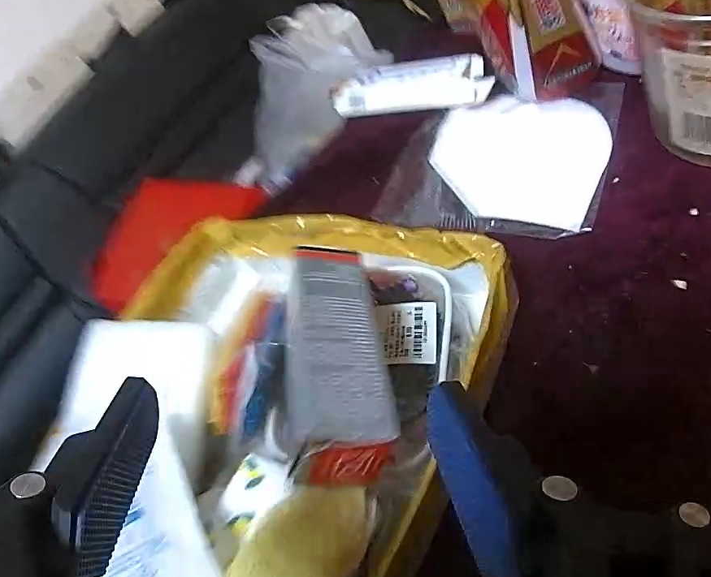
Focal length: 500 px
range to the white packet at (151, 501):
14.8 cm.
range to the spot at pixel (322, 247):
23.6 cm.
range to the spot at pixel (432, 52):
36.6 cm.
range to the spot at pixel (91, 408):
18.0 cm.
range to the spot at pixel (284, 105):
82.4 cm.
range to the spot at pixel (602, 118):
25.0 cm.
